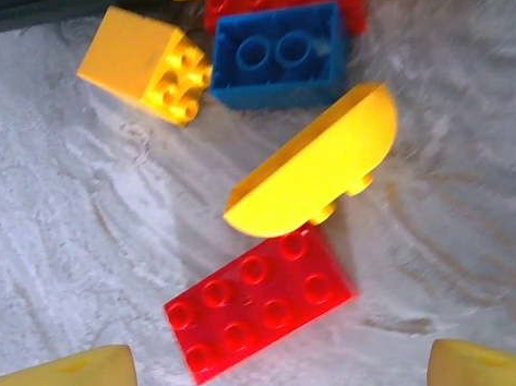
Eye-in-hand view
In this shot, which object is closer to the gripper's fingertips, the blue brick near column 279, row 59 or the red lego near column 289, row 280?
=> the red lego
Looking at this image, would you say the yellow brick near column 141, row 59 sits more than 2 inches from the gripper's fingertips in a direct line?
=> yes
